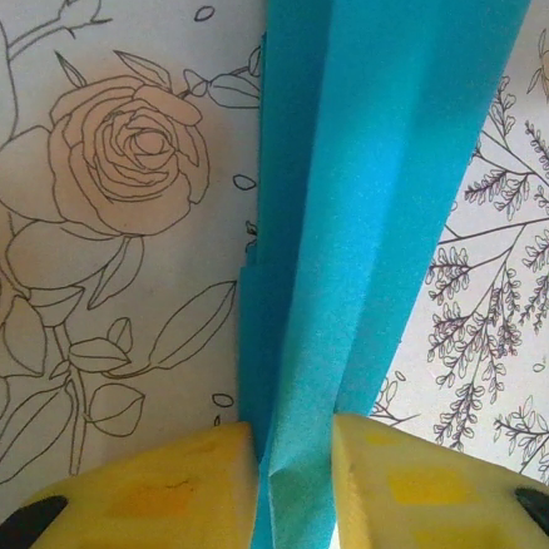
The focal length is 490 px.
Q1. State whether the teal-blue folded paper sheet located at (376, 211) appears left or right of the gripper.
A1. Right

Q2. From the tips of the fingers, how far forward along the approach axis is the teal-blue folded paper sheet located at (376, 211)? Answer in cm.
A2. About 2.4 cm

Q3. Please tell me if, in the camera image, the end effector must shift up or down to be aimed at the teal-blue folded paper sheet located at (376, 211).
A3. Up

